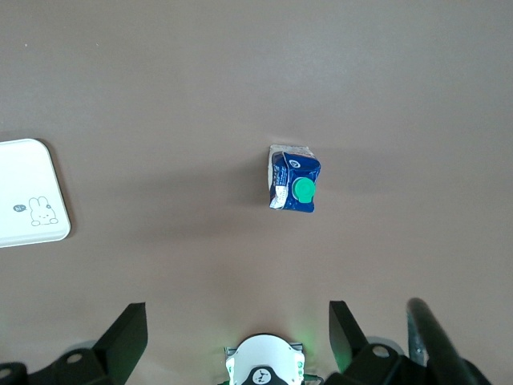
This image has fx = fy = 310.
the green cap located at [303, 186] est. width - 32 mm.
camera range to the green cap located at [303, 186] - 431 mm.
